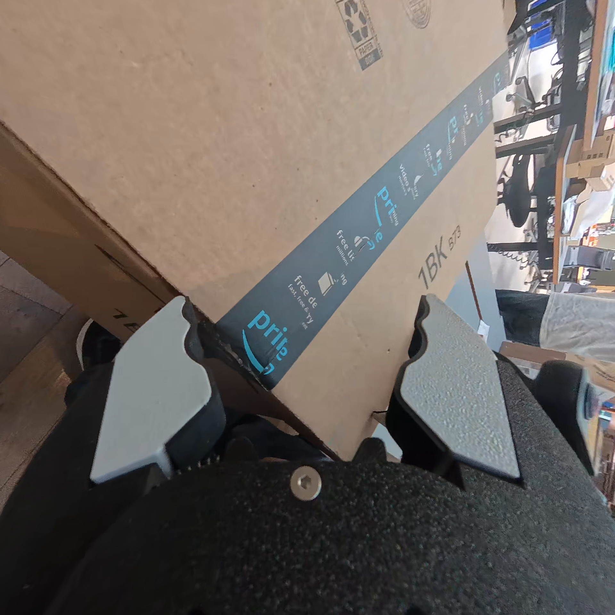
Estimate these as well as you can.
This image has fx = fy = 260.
The estimated depth of pixel (297, 262) from the camera is 19.3 cm.
Along the camera's viewing axis, pixel (334, 228) is 21.4 cm out.
The scene depth at pixel (491, 428) is 6.3 cm.
